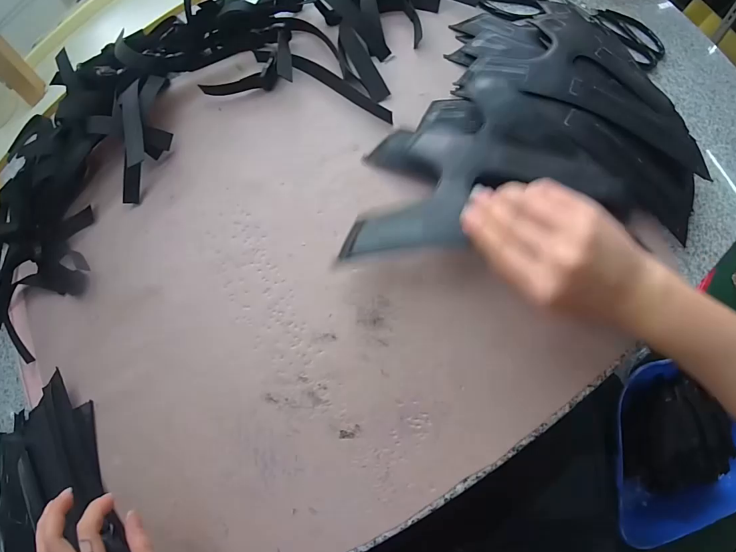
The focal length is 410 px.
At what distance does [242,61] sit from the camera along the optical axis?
40.4 cm

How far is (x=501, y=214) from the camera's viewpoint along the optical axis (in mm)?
263

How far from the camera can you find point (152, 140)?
37.0 centimetres

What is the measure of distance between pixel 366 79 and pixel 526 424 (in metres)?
0.359

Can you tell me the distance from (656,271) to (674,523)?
101.4 centimetres

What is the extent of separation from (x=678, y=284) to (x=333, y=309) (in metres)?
0.270

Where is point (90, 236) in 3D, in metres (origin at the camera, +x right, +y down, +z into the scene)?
(-0.313, -0.045, 0.381)

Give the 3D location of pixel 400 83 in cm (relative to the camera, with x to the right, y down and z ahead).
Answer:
(2.9, -19.9, 39.1)

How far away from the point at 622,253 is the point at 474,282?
130mm

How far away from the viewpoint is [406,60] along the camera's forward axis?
1.310ft

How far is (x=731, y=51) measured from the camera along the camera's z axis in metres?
0.834

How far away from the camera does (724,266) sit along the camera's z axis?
968 millimetres

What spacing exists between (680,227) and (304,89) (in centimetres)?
40.8

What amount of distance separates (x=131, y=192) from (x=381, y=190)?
0.262 metres

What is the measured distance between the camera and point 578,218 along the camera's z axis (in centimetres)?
22.5

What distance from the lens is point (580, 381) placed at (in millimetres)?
308

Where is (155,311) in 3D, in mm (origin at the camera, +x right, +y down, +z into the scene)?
(-204, 33, 354)

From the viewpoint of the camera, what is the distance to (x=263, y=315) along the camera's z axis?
344 mm
